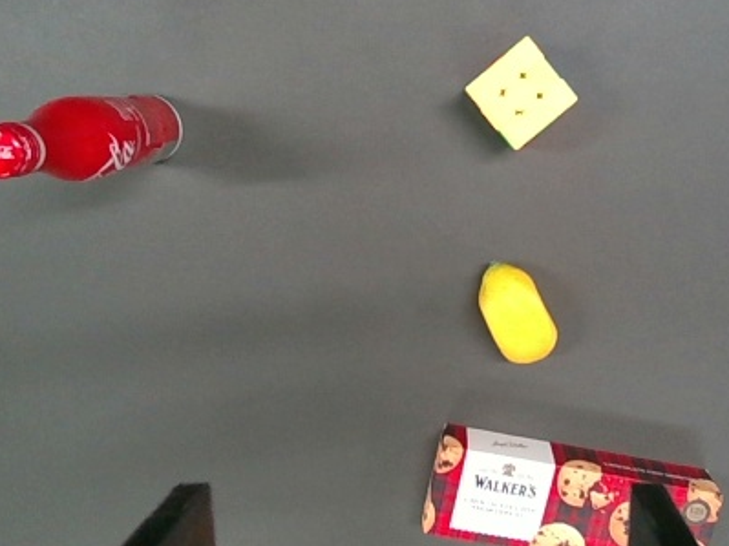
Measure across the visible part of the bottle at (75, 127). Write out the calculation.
Physical size ≈ 5.2 cm
Endpoints: (75, 97), (75, 179)
Size in the image = 179 - 97 = 82 px
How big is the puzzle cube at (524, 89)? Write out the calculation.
Physical size ≈ 5.7 cm
Endpoints: (488, 120), (553, 67)
Size in the image = sqrt((553 - 488)^2 + (120 - 67)^2) = 84 px
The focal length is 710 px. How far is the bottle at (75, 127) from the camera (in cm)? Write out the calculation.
Distance = focal length * physical size / size in the image = 710 * 5.2 / 82 = 45.0 cm
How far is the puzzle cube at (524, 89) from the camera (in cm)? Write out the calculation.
Distance = focal length * physical size / size in the image = 710 * 5.7 / 84 = 48.2 cm
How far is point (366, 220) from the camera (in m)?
0.560
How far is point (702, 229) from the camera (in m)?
0.571
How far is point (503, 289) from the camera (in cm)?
53.6
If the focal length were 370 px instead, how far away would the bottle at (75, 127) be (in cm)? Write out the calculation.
Distance = focal length * physical size / size in the image = 370 * 5.2 / 82 = 23.5 cm
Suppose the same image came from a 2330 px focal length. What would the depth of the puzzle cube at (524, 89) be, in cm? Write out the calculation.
Distance = focal length * physical size / size in the image = 2330 * 5.7 / 84 = 158.1 cm
